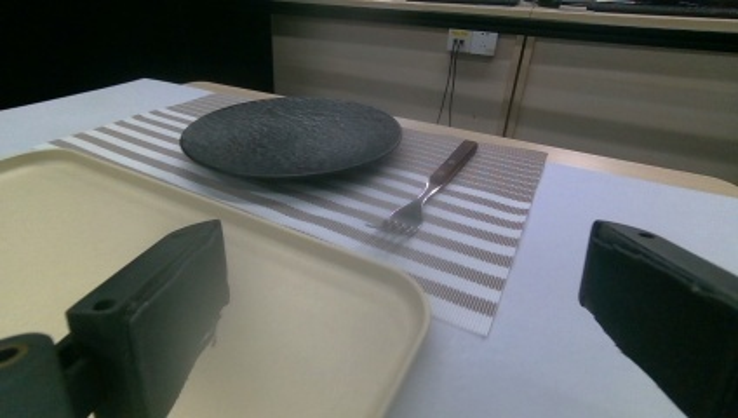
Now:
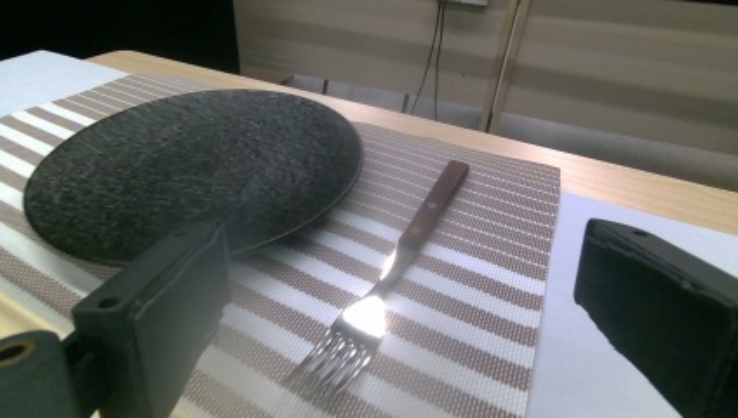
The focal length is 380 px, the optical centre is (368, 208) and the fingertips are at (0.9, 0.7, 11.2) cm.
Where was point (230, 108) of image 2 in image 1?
[300, 107]
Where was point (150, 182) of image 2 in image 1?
[253, 146]
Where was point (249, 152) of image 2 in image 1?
[319, 131]
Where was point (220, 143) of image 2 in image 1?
[297, 127]
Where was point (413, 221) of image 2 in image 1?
[439, 168]
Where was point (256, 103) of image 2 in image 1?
[319, 104]
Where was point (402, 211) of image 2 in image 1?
[430, 168]
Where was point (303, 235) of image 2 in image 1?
[362, 177]
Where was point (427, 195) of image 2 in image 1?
[447, 158]
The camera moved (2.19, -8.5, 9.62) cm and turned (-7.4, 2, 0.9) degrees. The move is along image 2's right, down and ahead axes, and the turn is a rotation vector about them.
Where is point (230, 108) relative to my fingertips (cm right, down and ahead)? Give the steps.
Same point in image 1: (300, 107)
Lens distortion: small
Without the rotation = (300, 107) rotated by (7.4, -2, -0.9) degrees = (281, 53)
Parallax in y = 53 − 108 = -55 px
Pixels from centre = 53 − 208 = -155 px
Depth = (focal length × move down − pixels from centre × move ahead) ÷ parallax = (380 × (-8.5) − (-155) × 9.62) ÷ (-55) = (-3230 − (-1491.1)) ÷ (-55) = -1738.9 ÷ (-55) = 31.6 cm
Right of the camera = (x − centre x) × depth ÷ focal length = (230 − 368) × 31.6 ÷ 380 = -11.5 cm
Down from the camera = (y − centre y) × depth ÷ focal length = (108 − 208) × 31.6 ÷ 380 = -8.3 cm
Offset = (right, down, depth) − fingertips = (-11.5, -8.3, 31.6) − (0.9, 0.7, 11.2) = (-12.4, -9.0, 20.4) cm
Between the fingers? no
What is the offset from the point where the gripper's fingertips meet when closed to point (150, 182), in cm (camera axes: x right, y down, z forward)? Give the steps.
Same point in image 1: (253, 146)
Lens distortion: small
Without the rotation = (253, 146) rotated by (7.4, -2, -0.9) degrees = (233, 95)
Parallax in y = 95 − 182 = -87 px
Pixels from centre = 95 − 208 = -113 px
Depth = (focal length × move down − pixels from centre × move ahead) ÷ parallax = (380 × (-8.5) − (-113) × 9.62) ÷ (-87) = (-3230 − (-1087.06)) ÷ (-87) = -2142.94 ÷ (-87) = 24.6 cm
Right of the camera = (x − centre x) × depth ÷ focal length = (150 − 368) × 24.6 ÷ 380 = -14.1 cm
Down from the camera = (y − centre y) × depth ÷ focal length = (182 − 208) × 24.6 ÷ 380 = -1.7 cm
Offset = (right, down, depth) − fingertips = (-14.1, -1.7, 24.6) − (0.9, 0.7, 11.2) = (-15.0, -2.4, 13.4) cm
Between the fingers? no
